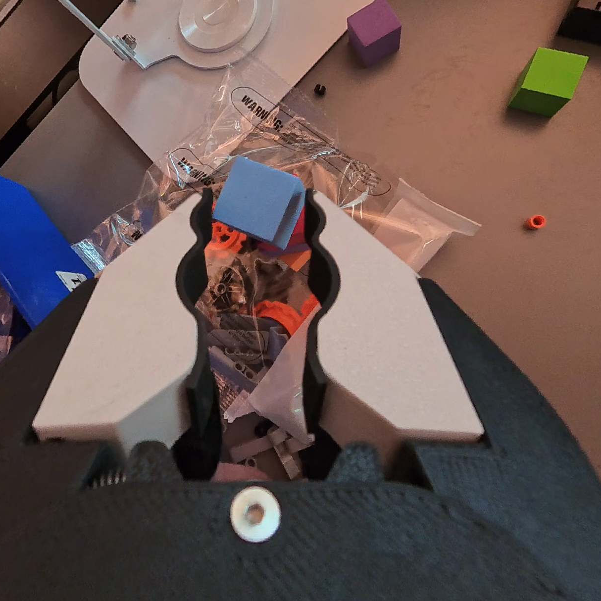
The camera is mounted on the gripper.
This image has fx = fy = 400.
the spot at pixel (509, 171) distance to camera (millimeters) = 244
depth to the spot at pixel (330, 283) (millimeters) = 97
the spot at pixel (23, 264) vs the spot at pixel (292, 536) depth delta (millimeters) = 164
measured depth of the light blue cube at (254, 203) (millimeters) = 138
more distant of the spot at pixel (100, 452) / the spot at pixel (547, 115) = spot at pixel (547, 115)
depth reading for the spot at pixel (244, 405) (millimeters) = 245
